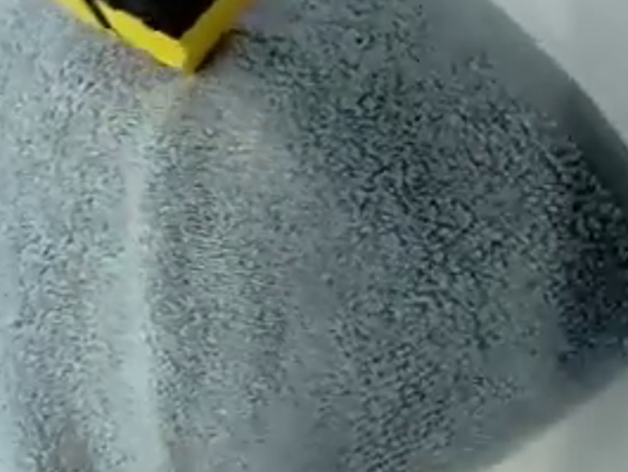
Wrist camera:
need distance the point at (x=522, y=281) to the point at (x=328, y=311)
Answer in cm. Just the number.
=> 4.2
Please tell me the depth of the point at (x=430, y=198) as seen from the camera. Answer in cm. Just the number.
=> 10.3
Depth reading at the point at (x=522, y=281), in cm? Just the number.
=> 9.8
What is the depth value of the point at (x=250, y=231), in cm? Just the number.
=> 10.7
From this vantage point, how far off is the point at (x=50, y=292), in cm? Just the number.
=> 11.0
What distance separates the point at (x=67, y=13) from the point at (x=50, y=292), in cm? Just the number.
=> 7.8
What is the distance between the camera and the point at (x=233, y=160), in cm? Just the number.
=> 10.9
